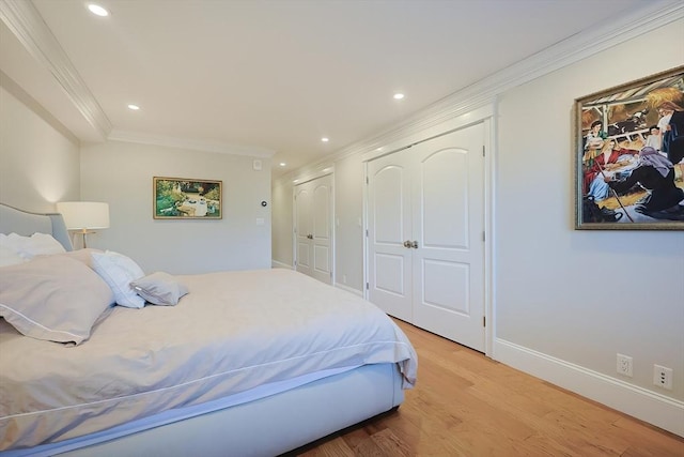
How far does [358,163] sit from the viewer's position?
4258 millimetres

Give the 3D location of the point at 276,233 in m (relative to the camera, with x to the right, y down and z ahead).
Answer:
(-1.67, 0.14, 7.57)

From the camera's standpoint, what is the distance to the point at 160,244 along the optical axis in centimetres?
400

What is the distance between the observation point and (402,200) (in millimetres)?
3473

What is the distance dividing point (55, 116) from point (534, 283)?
4.33 metres

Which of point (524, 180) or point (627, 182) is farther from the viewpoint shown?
point (524, 180)

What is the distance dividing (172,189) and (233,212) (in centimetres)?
84

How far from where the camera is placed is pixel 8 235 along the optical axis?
1595 millimetres

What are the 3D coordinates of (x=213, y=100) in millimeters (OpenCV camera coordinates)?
(-1222, -1217, 2826)

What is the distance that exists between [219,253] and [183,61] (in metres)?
2.77

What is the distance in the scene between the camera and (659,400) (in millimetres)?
1644

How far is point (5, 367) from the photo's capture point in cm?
95

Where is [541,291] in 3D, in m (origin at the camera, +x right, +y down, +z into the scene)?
(1.46, 0.46, 2.18)

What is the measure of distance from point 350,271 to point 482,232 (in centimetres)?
231

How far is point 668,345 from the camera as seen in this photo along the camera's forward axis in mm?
1623

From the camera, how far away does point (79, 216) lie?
2.70m

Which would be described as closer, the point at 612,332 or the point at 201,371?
the point at 201,371

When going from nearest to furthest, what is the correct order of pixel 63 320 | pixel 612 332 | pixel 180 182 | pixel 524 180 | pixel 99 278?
pixel 63 320, pixel 99 278, pixel 612 332, pixel 524 180, pixel 180 182

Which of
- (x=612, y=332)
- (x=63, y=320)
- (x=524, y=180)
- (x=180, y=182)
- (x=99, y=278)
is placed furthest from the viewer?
(x=180, y=182)

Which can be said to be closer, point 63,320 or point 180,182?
point 63,320

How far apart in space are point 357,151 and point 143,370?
369 cm

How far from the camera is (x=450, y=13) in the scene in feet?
5.62

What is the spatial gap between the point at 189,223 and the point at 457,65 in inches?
148
